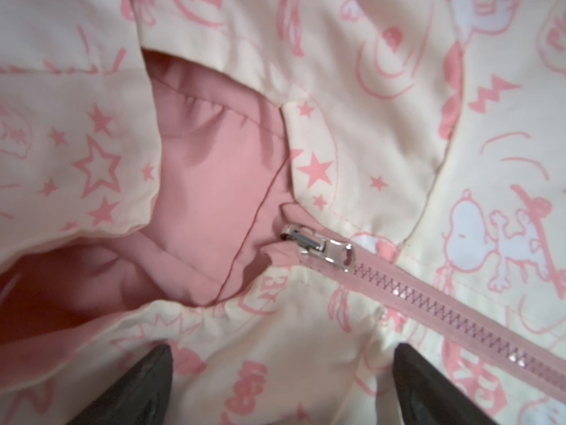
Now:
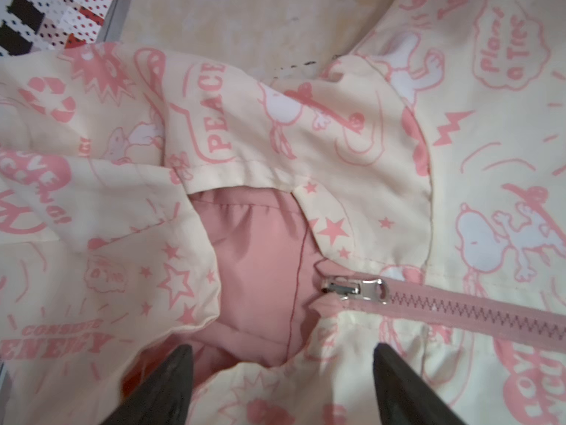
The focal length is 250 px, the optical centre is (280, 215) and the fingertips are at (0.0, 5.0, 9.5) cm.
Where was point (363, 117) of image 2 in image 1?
[401, 37]
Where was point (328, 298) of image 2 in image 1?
[285, 246]
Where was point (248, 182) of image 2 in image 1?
[230, 69]
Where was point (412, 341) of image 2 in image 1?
[361, 319]
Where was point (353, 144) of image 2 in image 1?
[382, 60]
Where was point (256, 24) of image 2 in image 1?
out of view
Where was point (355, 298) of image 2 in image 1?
[315, 256]
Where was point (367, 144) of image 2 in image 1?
[398, 67]
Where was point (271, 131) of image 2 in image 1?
out of view
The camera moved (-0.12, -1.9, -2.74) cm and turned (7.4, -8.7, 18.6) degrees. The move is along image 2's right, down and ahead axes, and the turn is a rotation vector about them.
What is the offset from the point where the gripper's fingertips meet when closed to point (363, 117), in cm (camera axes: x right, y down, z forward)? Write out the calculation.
In image 1: (401, 37)
Lens distortion: small
With the camera's turn undone = (401, 37) rotated by (-7.4, 8.7, -18.6) degrees = (378, 38)
Disparity in y = 38 - 117 = -79 px
Pixels from centre = 38 - 215 = -177 px
Depth = (focal length * move down - pixels from centre * move ahead) / disparity = (250 * (-1.9) - (-177) * (-2.74)) / (-79) = (-475 - 484.98) / (-79) = -959.98 / (-79) = 12.2 cm
Right of the camera: about 4.0 cm
Down from the camera: about -4.5 cm
Offset = (right, down, depth) - fingertips = (4.0, -4.5, 12.2) - (0.0, 5.0, 9.5) = (4.0, -9.5, 2.7) cm
Would closing now pinch that exact spot? no
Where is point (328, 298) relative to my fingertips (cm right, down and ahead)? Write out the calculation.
In image 1: (285, 246)
Lens distortion: small, but non-square pixels can throw off triangulation
Depth by eye: about 13.5 cm
Right of the camera: about 2.6 cm
Down from the camera: about 4.1 cm
Offset = (right, down, depth) - fingertips = (2.6, 4.1, 13.5) - (0.0, 5.0, 9.5) = (2.6, -0.9, 4.0) cm
Would closing now pinch that exact spot? no
